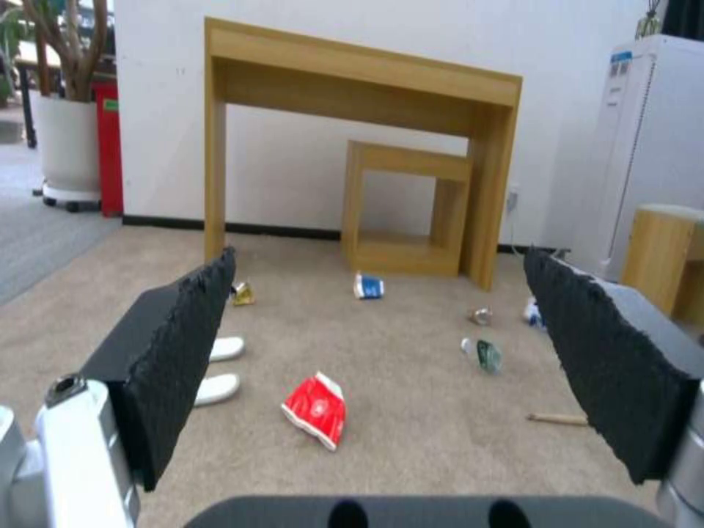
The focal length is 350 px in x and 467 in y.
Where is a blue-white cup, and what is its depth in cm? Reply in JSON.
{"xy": [369, 286], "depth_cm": 148.0}
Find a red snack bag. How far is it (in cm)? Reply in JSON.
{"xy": [317, 406], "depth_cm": 81.8}
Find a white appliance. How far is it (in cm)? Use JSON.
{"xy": [646, 147], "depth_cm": 180.5}
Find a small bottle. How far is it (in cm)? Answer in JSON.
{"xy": [485, 354], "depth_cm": 108.9}
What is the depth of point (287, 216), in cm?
211.1
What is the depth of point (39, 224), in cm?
179.7
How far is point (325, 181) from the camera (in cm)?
211.6
